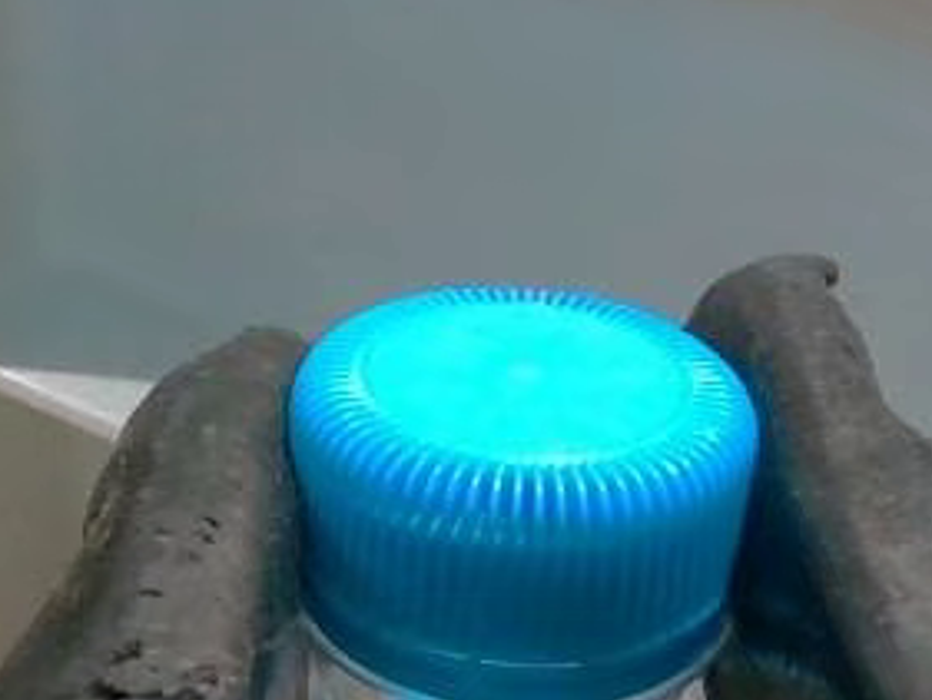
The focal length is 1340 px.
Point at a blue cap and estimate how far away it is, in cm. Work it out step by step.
Position in the image: (522, 482)
Edges: (298, 488), (745, 514)
Apparent span = sqrt((745 - 298)^2 + (514 - 488)^2) = 448 px
Actual span: about 2.7 cm
Depth = focal length * actual span / apparent span = 1340 * 2.7 / 448 = 8.1 cm
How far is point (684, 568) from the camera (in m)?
0.08
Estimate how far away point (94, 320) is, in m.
0.43
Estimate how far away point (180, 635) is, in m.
0.06
